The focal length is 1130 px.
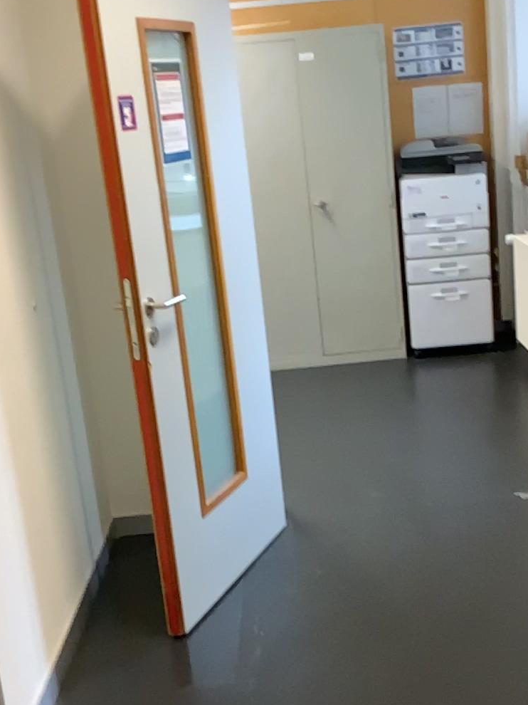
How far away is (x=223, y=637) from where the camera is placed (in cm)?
335

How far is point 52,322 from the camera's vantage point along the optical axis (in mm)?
3788

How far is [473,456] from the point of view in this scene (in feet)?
15.9

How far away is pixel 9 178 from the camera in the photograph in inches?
137

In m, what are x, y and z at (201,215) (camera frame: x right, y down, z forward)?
(-0.20, -0.44, 3.73)

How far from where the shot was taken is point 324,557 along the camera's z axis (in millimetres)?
3849

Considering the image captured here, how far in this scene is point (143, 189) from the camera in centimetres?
318

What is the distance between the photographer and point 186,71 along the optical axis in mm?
3544

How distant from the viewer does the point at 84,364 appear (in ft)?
12.9

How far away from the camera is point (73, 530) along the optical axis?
12.1 feet

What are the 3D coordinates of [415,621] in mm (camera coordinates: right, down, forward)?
(449, 800, 3307)
